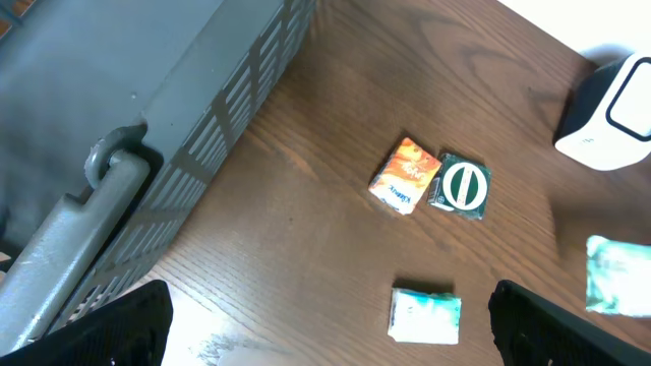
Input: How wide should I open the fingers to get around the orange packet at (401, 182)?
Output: 0.053 meters
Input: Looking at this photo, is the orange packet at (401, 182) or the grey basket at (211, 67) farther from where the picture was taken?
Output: the orange packet
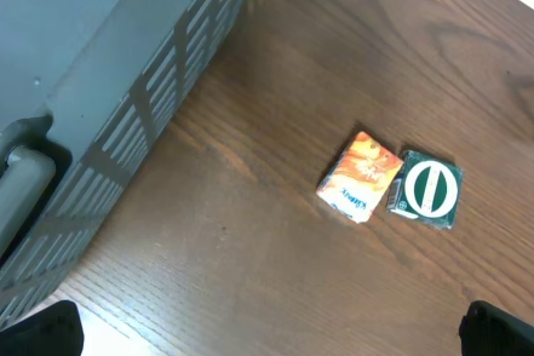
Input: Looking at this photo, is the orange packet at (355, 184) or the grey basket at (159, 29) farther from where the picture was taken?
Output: the orange packet
